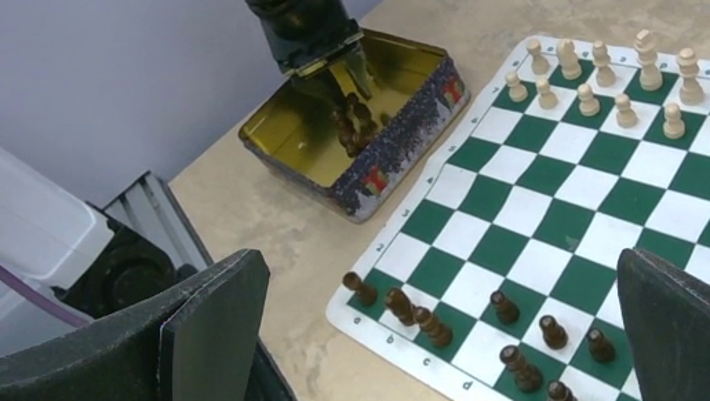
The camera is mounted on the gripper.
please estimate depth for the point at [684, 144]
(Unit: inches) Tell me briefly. From where the picture was taken, the point at [684, 144] is about 16.4 inches away.
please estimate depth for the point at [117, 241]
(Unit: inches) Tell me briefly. From where the picture was taken, the point at [117, 241] is about 17.2 inches away.
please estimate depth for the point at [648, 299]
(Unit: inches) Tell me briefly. From where the picture was taken, the point at [648, 299] is about 4.7 inches away.
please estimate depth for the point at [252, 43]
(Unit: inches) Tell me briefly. From where the picture was taken, the point at [252, 43] is about 29.3 inches away.
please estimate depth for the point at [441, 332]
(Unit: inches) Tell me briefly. From where the picture was taken, the point at [441, 332] is about 16.5 inches away.
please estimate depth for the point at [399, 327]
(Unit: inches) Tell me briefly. From where the picture was taken, the point at [399, 327] is about 17.8 inches away.
